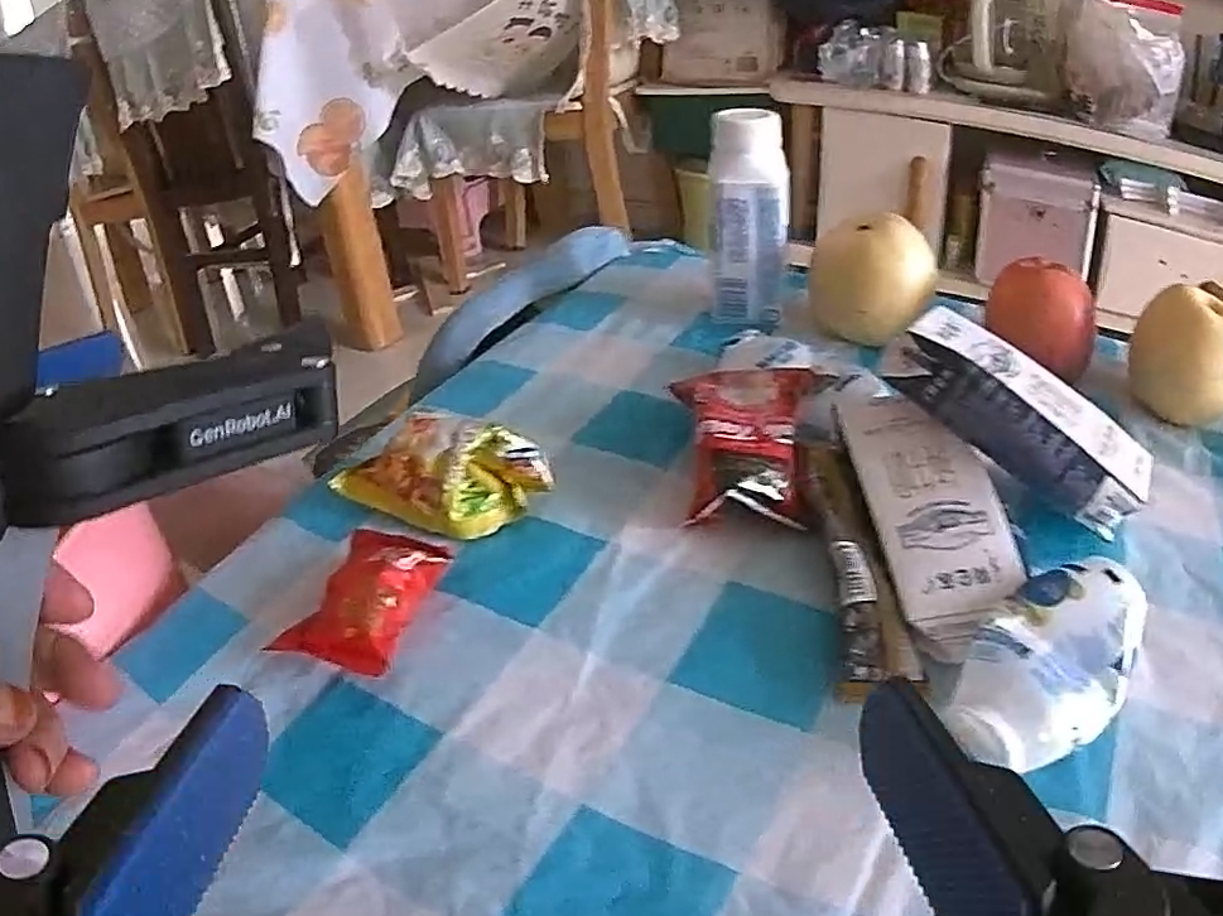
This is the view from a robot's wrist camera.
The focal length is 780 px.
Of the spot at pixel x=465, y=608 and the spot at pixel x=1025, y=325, the spot at pixel x=1025, y=325 is higher.
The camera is 9 inches above the table.
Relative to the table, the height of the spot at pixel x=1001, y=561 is 1 inch.
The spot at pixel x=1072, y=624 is 1 inch above the table.
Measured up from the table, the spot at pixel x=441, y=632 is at 0 inches.
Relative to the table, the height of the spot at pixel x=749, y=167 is 4 inches.
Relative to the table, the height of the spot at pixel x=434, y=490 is 1 inch.
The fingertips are 5 inches off the table.
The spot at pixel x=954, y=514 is 1 inch above the table.
